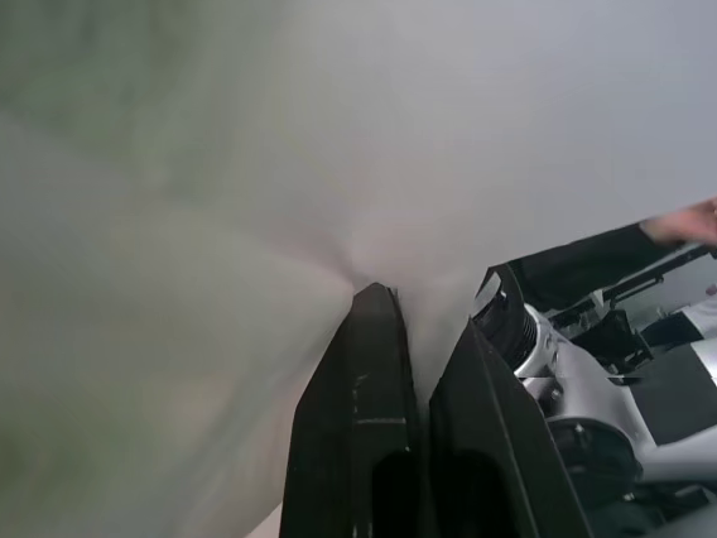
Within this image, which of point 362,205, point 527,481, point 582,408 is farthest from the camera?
point 582,408

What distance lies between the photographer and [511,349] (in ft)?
0.78

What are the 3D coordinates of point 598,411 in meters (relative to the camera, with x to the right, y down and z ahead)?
(0.118, 0.070, 0.244)

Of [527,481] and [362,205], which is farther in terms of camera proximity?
[362,205]

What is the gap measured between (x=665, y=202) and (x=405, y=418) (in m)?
0.06

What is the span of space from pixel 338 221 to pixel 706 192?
0.198 ft

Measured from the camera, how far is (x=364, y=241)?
3.55 inches

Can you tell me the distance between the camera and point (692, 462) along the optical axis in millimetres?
245

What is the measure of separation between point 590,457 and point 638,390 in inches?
2.46

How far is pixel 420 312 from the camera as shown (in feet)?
0.25

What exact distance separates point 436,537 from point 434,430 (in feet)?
0.04

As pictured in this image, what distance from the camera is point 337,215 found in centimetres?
9.3

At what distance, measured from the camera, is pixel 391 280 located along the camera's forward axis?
84mm

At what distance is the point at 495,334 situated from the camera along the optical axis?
9.22 inches

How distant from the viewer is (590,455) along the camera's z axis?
23.6 cm

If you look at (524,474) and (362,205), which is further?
(362,205)

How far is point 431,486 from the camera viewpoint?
0.207 feet

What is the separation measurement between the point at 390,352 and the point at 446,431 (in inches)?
0.51

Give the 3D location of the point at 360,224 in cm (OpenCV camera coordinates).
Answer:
(0.0, -0.8, 9.2)

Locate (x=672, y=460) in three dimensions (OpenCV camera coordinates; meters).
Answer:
(0.157, 0.096, 0.249)

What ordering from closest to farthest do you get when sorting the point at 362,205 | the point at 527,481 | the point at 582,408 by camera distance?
the point at 527,481 < the point at 362,205 < the point at 582,408

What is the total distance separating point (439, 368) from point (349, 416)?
1.6cm
